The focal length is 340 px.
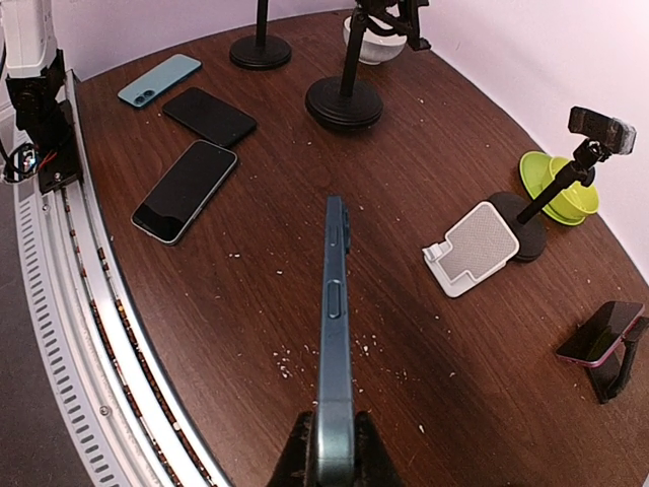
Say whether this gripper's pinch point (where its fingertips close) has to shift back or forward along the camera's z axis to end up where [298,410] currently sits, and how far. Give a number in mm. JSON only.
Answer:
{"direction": "forward", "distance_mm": 208}

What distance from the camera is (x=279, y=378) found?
1.025 feet

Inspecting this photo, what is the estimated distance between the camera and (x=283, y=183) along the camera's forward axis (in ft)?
1.39

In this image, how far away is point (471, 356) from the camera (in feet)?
1.15

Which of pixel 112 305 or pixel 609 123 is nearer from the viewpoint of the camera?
pixel 609 123

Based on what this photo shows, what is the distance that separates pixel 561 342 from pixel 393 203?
29.8cm

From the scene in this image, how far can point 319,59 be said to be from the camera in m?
0.57

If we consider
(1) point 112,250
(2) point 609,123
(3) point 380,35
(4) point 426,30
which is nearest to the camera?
(2) point 609,123

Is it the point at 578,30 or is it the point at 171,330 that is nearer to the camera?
the point at 171,330

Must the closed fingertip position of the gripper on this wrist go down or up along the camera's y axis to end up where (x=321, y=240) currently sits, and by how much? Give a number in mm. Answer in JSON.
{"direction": "up", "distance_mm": 54}

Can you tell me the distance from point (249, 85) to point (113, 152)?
0.783 feet

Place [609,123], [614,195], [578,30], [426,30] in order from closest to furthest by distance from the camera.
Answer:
[609,123] → [578,30] → [614,195] → [426,30]

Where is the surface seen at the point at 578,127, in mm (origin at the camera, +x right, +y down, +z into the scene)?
(248, -113, 268)

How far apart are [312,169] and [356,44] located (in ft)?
0.57

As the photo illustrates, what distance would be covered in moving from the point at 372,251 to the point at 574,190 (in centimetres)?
39.3

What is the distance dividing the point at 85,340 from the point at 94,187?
8.13 inches

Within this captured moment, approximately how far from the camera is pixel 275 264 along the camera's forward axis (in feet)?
1.21

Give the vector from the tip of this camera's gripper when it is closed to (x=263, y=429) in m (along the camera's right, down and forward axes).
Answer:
(-0.064, 0.123, 0.194)

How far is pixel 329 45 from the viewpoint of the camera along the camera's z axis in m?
0.60

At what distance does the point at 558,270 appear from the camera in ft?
1.41

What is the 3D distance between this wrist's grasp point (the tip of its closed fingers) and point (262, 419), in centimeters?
23.8

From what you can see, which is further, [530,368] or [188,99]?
[188,99]

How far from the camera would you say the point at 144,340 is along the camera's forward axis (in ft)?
1.00

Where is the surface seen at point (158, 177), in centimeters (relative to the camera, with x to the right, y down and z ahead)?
(-22.0, -8.2, 40.1)

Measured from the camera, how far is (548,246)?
1.466ft

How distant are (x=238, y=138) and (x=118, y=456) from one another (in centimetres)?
40.7

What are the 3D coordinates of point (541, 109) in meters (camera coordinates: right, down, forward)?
(0.412, -0.256, 0.549)
